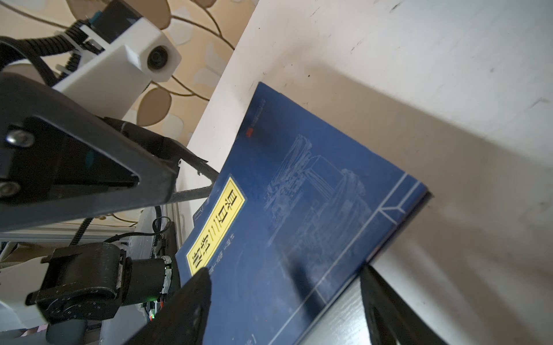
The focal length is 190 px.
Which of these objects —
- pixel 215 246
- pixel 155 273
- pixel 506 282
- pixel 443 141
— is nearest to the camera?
pixel 506 282

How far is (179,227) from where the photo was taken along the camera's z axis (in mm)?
394

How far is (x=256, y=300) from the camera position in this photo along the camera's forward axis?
0.402ft

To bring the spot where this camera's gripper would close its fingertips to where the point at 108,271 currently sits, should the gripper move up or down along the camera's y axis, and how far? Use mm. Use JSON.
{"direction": "down", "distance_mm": 88}

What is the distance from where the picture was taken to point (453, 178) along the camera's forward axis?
0.113m

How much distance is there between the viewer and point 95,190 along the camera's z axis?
10.2 centimetres

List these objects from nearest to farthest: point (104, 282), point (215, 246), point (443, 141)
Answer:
point (443, 141)
point (215, 246)
point (104, 282)

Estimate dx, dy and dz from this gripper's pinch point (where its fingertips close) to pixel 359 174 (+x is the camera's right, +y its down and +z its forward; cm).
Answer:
(3.9, -4.8, 0.3)

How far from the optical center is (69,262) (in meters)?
0.271

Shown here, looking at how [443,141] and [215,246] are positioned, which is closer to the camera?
[443,141]

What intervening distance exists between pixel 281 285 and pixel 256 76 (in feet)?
0.922

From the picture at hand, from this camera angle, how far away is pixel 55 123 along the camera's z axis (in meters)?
0.089

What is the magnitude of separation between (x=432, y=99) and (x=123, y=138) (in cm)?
18.5

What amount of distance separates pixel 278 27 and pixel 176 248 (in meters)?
0.406

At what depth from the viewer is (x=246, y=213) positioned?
146 millimetres

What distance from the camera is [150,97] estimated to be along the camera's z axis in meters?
0.458

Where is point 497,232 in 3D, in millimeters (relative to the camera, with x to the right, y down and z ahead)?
(109, 30, 98)

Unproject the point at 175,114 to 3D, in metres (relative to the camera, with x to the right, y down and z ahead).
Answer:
(-0.277, -0.133, 0.506)

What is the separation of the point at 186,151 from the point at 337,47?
0.187 metres

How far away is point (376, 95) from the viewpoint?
157 mm

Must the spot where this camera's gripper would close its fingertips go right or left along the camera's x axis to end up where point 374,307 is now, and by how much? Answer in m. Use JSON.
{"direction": "right", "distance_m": 0.038}

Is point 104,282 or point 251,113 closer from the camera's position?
point 251,113

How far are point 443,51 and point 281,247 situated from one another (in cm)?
16.1

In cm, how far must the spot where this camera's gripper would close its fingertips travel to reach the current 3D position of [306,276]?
1.6

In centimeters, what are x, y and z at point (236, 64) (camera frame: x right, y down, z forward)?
(-8.8, -19.1, 37.9)

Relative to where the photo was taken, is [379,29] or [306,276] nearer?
[306,276]

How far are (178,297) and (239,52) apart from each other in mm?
408
